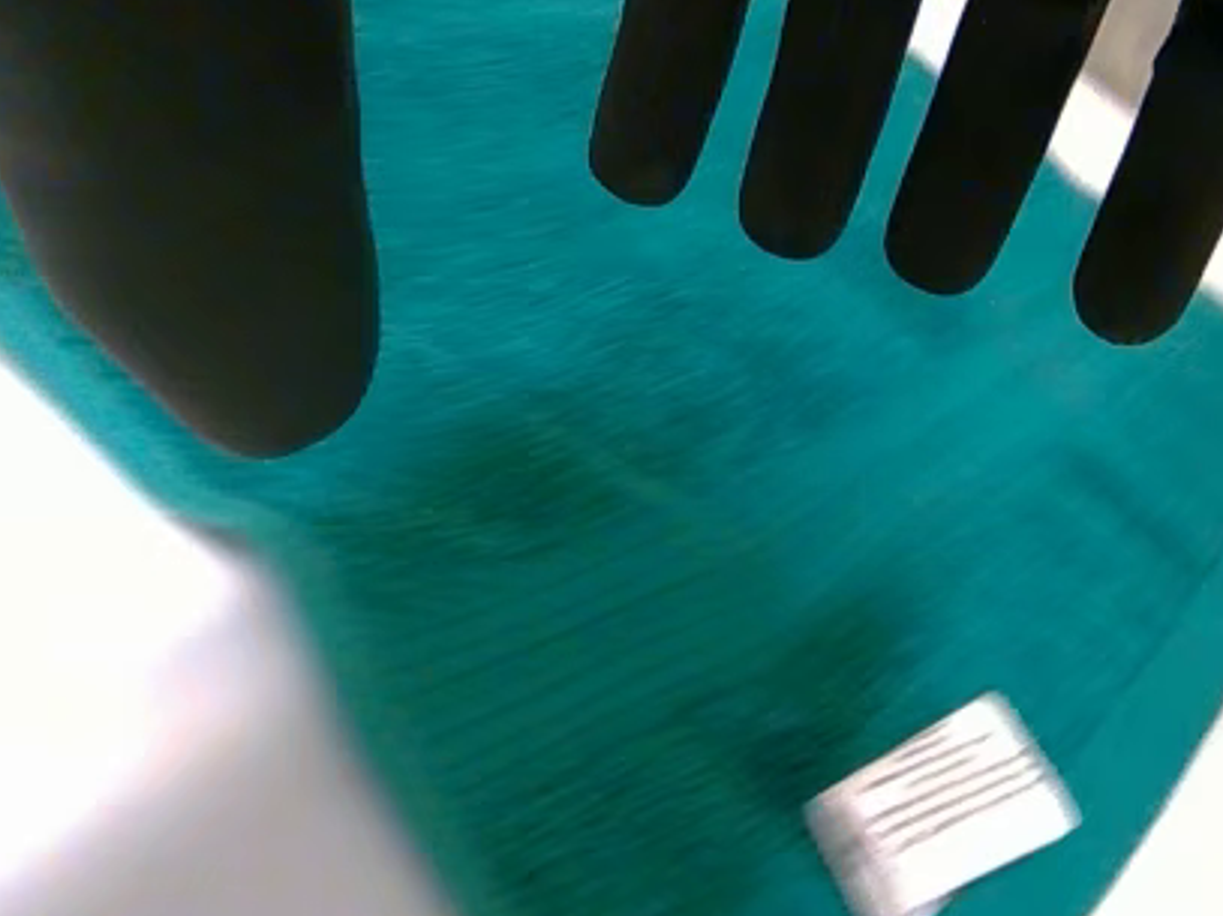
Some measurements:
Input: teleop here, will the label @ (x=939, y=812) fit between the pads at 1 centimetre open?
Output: No.
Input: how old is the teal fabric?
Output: I can't tell the fabric's age from a photo.
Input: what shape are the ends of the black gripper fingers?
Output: Rounded
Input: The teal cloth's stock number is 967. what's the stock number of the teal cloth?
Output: The teal cloth's stock number is 967.
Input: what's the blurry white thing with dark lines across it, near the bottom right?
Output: It looks like a small white label or tag with lines printed on it.
